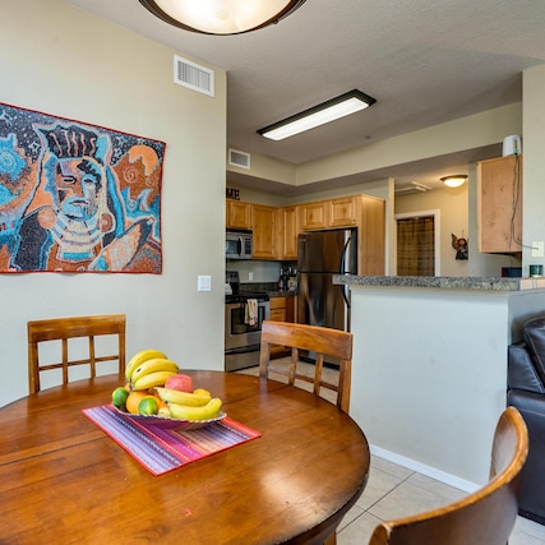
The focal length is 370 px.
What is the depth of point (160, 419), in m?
1.023
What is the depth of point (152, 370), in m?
1.174
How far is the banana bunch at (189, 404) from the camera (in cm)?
103.1
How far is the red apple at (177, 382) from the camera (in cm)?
110.7
